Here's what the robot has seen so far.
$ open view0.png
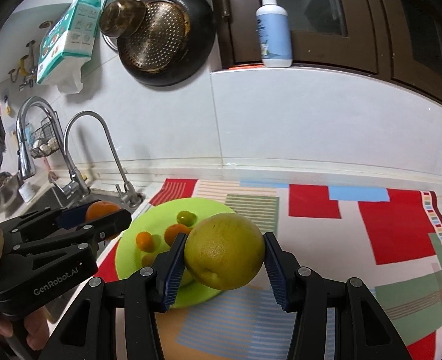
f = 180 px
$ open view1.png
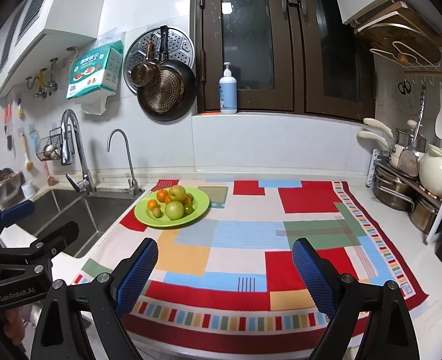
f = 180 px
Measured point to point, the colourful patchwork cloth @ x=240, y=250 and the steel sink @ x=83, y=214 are 582 millimeters apart.
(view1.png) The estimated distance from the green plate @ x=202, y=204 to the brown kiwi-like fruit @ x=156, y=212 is 133 millimeters.
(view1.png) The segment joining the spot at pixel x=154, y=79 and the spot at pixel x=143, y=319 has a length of 646 millimeters.
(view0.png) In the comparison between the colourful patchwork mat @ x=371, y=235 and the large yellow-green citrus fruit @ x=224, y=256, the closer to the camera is the large yellow-green citrus fruit.
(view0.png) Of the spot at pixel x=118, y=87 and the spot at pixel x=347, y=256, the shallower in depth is the spot at pixel x=347, y=256.
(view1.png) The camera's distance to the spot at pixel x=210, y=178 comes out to 687 millimeters.
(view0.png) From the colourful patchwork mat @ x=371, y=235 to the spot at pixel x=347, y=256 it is 77 millimeters.
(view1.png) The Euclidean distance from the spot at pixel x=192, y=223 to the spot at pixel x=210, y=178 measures 257 millimeters.
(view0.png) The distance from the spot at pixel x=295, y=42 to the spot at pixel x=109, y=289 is 459 millimeters.
